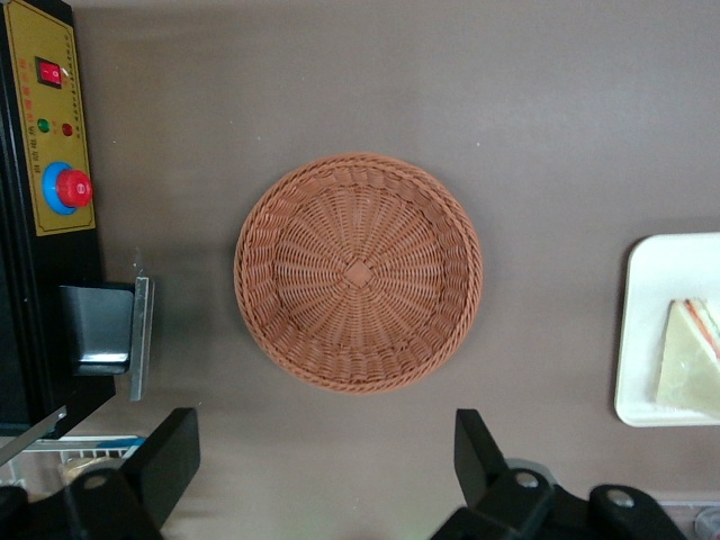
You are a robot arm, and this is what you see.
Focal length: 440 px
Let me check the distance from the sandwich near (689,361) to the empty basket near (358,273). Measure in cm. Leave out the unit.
45.7
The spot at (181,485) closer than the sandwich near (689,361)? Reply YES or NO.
YES
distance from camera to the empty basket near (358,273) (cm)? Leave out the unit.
55.7
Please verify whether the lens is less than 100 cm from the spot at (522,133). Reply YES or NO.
YES
